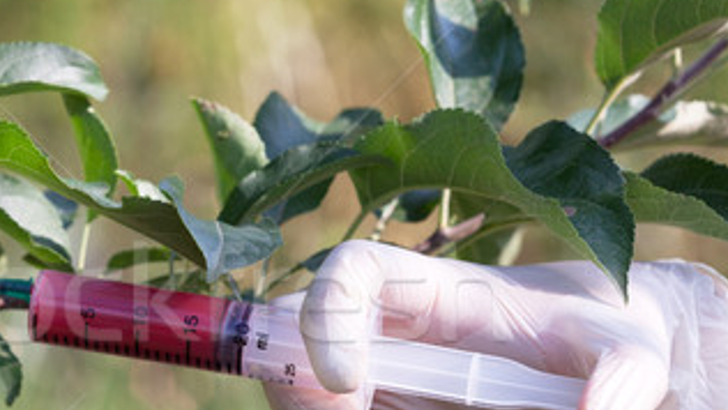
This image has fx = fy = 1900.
[request] Is the breadth of the syringe barrel located at (x=139, y=321) smaller than 1.7 inches? True or false?
[reply] true
